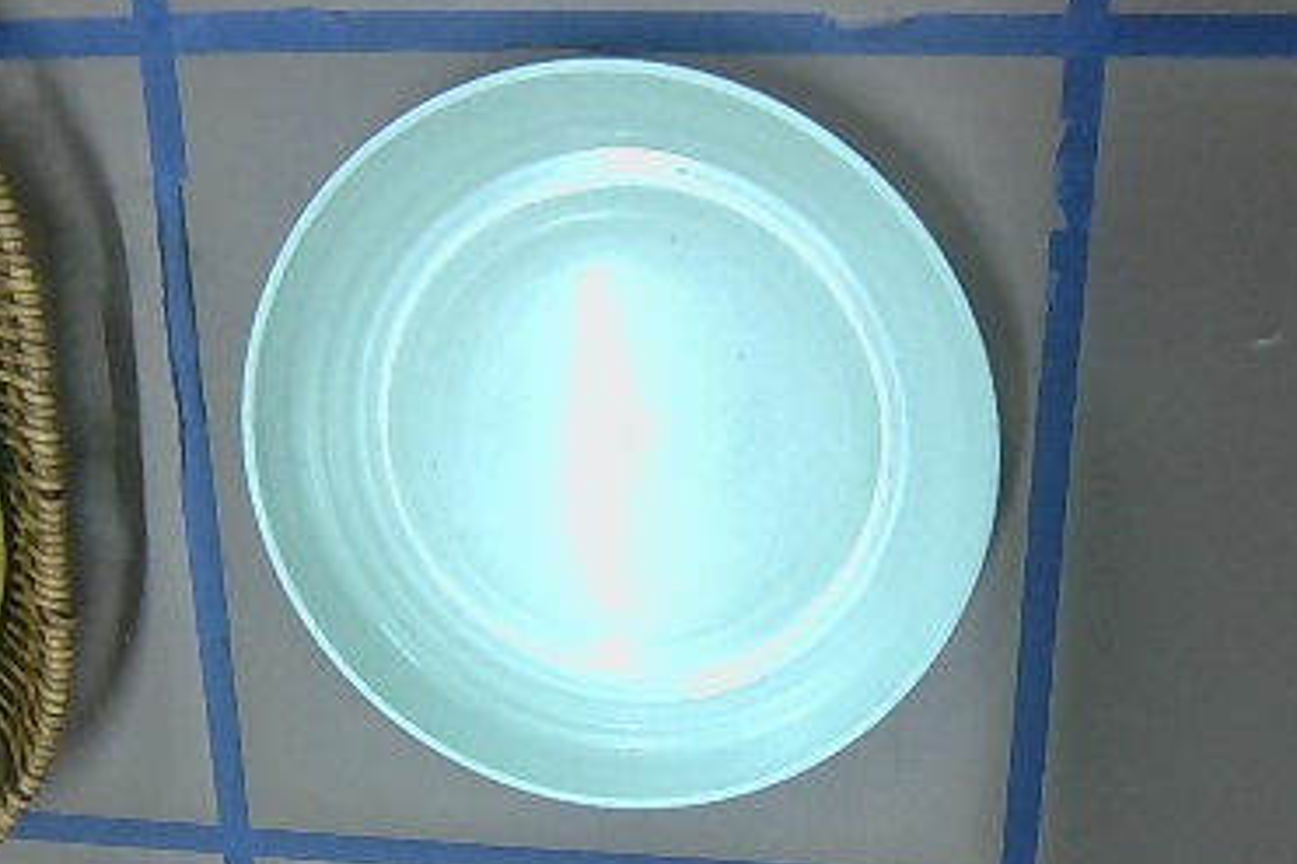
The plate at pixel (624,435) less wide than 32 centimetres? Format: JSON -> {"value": true}
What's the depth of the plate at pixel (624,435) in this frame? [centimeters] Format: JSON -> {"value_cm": 43.6}
